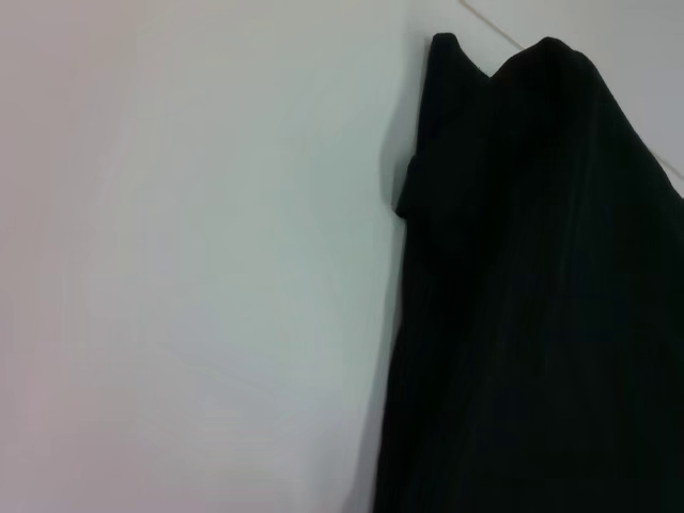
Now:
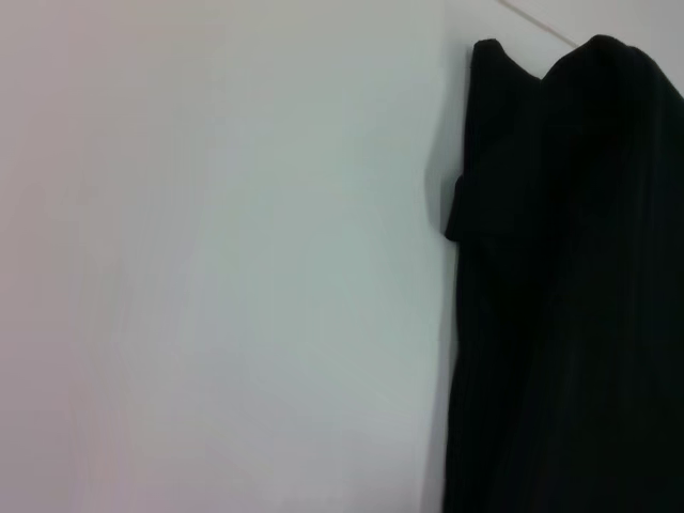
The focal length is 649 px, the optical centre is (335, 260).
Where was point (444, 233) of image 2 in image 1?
[394, 210]
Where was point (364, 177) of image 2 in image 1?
[324, 148]
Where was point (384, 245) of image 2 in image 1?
[338, 213]
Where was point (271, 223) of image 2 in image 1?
[234, 181]
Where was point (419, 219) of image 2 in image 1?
[372, 193]
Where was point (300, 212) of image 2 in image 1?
[262, 173]
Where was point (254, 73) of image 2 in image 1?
[225, 35]
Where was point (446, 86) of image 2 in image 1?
[403, 72]
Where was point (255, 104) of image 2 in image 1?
[224, 65]
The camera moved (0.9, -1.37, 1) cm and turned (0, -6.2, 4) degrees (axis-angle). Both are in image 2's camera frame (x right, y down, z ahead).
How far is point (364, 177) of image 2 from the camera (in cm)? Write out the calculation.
Match in image 1: (324, 148)
Lens distortion: small
With the camera's turn undone = (324, 148) rotated by (0, 6.2, -4) degrees = (387, 146)
Shift in y = 146 - 177 = -31 px
Pixels from centre = 146 - 260 = -114 px
Depth = (focal length * move down - pixels from centre * move ahead) / shift = (649 * (-1.37) - (-114) * 1) / (-31) = (-889.13 - (-114)) / (-31) = -775.13 / (-31) = 25.0 cm
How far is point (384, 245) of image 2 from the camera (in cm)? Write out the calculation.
Match in image 1: (338, 213)
Lens distortion: small
With the camera's turn undone = (338, 213) rotated by (0, 6.2, -4) degrees = (405, 210)
Shift in y = 210 - 245 = -35 px
Pixels from centre = 210 - 260 = -50 px
Depth = (focal length * move down - pixels from centre * move ahead) / shift = (649 * (-1.37) - (-50) * 1) / (-35) = (-889.13 - (-50)) / (-35) = -839.13 / (-35) = 24.0 cm
